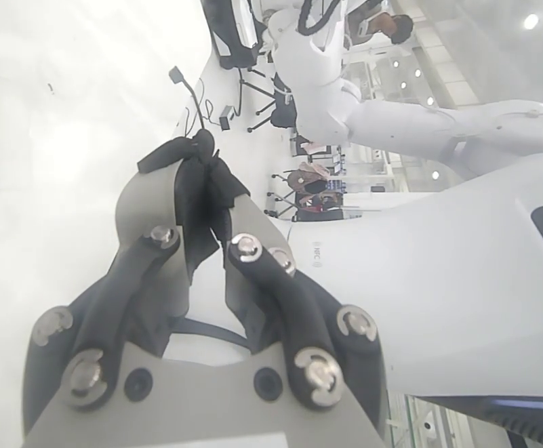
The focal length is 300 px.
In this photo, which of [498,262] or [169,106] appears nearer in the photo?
[498,262]

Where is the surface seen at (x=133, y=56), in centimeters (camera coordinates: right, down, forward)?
(-21.1, -25.7, 39.5)

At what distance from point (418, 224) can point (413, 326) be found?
11.9 cm

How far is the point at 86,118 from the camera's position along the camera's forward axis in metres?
0.317

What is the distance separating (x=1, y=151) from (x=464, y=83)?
19.907 feet

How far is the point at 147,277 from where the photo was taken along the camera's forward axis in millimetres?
81

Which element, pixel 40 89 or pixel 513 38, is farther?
pixel 513 38

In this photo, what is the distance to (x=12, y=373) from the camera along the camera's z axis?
0.264 metres

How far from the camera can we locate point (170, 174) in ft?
0.347

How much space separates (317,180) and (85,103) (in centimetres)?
393.1

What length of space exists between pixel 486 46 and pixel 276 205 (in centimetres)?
399.3

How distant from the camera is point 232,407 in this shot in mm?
62

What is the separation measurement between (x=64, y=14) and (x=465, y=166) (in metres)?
0.584

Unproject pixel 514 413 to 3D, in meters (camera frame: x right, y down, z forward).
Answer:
(0.202, 0.155, 0.347)

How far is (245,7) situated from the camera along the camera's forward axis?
1.949m

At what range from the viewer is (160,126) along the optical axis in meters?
0.479

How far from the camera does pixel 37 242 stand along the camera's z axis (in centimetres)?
27.4

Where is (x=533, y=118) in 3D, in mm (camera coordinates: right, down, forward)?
(351, -154, 477)

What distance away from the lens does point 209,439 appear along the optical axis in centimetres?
5.7

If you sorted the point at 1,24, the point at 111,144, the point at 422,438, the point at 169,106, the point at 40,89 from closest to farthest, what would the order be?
the point at 1,24 → the point at 40,89 → the point at 111,144 → the point at 169,106 → the point at 422,438

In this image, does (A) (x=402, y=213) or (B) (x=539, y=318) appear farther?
(A) (x=402, y=213)

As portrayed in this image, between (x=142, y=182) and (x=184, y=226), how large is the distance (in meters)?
0.024

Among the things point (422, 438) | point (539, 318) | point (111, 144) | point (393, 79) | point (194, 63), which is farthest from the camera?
point (393, 79)
